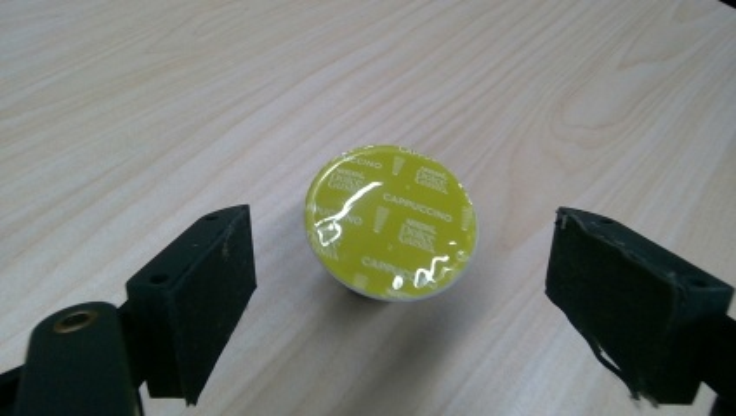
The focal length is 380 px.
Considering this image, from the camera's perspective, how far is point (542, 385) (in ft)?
0.427

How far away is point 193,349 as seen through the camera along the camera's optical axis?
0.232 ft

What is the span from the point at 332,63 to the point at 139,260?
0.133m

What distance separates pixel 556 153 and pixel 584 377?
104mm

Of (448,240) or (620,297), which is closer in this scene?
(620,297)

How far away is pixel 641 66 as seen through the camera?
0.765 feet

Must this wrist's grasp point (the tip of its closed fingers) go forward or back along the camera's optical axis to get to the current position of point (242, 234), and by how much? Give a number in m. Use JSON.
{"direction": "back", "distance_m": 0.021}

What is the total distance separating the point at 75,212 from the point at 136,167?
0.090 ft

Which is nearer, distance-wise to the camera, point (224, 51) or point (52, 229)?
point (52, 229)

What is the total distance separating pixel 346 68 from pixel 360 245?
0.409ft

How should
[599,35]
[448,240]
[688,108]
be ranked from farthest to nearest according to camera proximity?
[599,35] > [688,108] > [448,240]

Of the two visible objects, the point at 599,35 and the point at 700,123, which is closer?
the point at 700,123

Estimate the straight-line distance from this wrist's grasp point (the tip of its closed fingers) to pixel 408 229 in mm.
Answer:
3

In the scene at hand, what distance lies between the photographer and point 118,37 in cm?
19.4

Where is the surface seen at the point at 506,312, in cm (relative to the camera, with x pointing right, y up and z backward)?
(5.2, -4.0, -14.2)

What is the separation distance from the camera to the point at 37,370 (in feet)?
0.171

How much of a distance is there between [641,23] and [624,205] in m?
0.168

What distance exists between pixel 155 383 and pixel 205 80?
156 mm

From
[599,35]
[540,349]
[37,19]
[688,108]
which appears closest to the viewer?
[540,349]

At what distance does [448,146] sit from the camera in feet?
0.593

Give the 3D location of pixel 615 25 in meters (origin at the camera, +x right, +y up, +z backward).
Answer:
(0.168, 0.125, -0.254)

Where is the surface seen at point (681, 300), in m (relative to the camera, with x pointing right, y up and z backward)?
(0.052, -0.015, -0.063)

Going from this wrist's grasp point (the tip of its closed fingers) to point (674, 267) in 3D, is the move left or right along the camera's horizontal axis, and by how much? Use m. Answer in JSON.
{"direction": "right", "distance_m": 0.046}

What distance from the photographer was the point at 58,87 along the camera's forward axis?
0.173 metres

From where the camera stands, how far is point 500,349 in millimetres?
135

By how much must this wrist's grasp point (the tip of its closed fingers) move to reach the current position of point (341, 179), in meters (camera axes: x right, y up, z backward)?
(-0.018, 0.017, -0.005)

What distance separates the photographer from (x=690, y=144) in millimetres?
202
